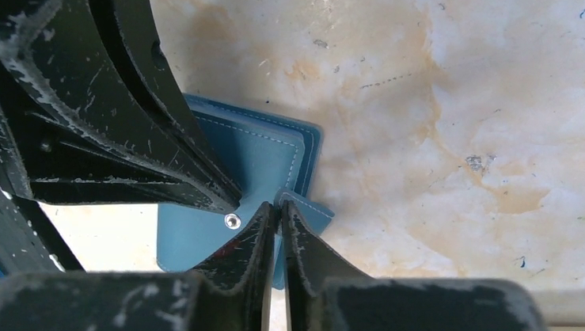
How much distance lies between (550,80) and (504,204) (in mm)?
56

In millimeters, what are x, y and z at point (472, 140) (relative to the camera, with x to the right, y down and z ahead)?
(78, -11, 149)

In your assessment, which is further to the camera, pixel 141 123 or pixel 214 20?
pixel 214 20

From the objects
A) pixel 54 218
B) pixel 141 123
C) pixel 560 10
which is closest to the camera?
pixel 141 123

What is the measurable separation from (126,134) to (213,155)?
0.048m

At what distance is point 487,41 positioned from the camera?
0.435 ft

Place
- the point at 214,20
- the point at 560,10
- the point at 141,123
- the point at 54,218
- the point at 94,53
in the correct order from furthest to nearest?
1. the point at 54,218
2. the point at 214,20
3. the point at 560,10
4. the point at 141,123
5. the point at 94,53

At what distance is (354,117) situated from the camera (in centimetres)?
15.7

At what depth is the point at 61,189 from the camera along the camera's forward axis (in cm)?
12.8

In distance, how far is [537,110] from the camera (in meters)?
0.138

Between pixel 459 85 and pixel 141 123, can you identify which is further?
pixel 459 85

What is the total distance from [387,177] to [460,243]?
50 millimetres

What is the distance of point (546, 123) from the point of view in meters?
0.139

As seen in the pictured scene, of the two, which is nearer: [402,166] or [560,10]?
[560,10]

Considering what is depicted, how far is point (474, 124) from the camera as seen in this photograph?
0.478ft

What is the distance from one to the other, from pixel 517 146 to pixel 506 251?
5.4cm

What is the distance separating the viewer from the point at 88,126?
0.079 metres

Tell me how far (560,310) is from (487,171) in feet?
0.281

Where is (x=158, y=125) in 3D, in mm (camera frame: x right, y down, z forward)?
(-43, -13, 110)

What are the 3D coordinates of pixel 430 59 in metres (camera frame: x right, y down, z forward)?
(0.056, -0.043, 0.140)

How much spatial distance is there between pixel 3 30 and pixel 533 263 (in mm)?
207

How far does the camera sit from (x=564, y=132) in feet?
0.457

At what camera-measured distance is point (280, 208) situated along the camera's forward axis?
14.3 cm
